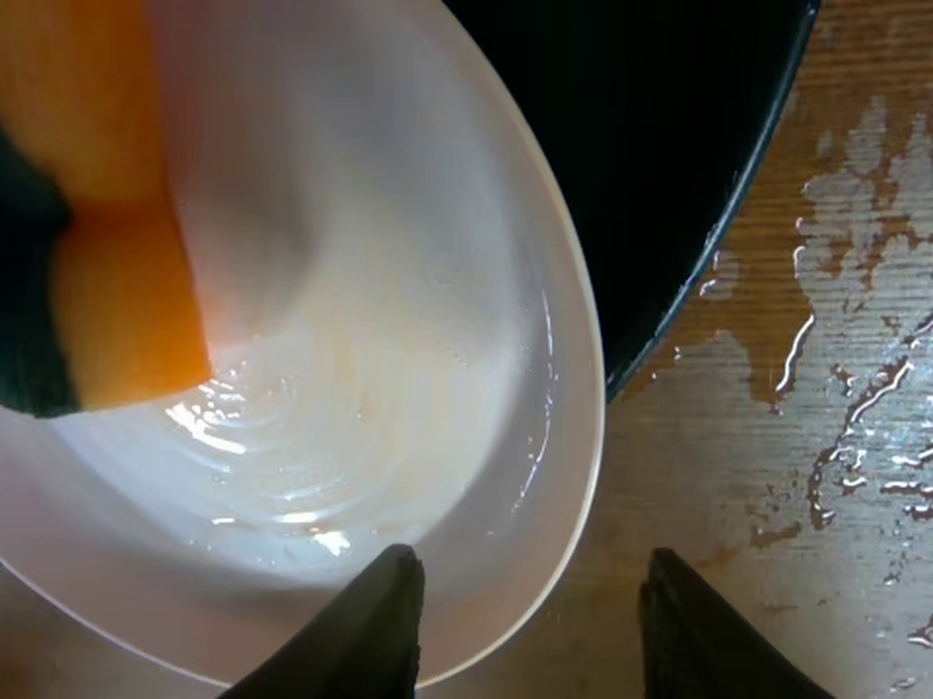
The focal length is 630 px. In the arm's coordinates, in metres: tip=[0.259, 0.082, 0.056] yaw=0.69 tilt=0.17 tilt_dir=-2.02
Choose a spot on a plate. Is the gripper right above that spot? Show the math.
Plate: at (358, 105)
Going straight down, the gripper lands at: (556, 427)
Error right in the picture ~ -0.041 m
Error up in the picture ~ 0.059 m
Picture right, in the arm's axes = (cos(yaw), sin(yaw)) = (cos(0.69), sin(0.69)) = (0.771, 0.637)
Picture up, in the arm's axes = (-sin(yaw), cos(yaw)) = (-0.637, 0.771)
Move = error right * picture right + error up * picture up = -0.041 * (0.771, 0.637) + 0.059 * (-0.637, 0.771) = (-0.069, 0.019) m
New position = tip + move = (0.259, 0.082) + (-0.069, 0.019) = (0.190, 0.101) m
Distance to move = sqrt((-0.069)**2 + 0.019**2) = 0.072 m
Lined up (within 0.02 m)? 0.072 >= 0.02, so no
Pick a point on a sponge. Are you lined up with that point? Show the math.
Sponge: at (76, 336)
Going straight down, the gripper lands at: (556, 427)
Error right in the picture ~ -0.094 m
Error up in the picture ~ 0.018 m
Picture right, in the arm's axes = (cos(yaw), sin(yaw)) = (cos(0.69), sin(0.69)) = (0.771, 0.637)
Picture up, in the arm's axes = (-sin(yaw), cos(yaw)) = (-0.637, 0.771)
Move = error right * picture right + error up * picture up = -0.094 * (0.771, 0.637) + 0.018 * (-0.637, 0.771) = (-0.084, -0.046) m
New position = tip + move = (0.259, 0.082) + (-0.084, -0.046) = (0.175, 0.036) m
Distance to move = sqrt((-0.084)**2 + (-0.046)**2) = 0.096 m
Lined up (within 0.02 m)? 0.096 >= 0.02, so no
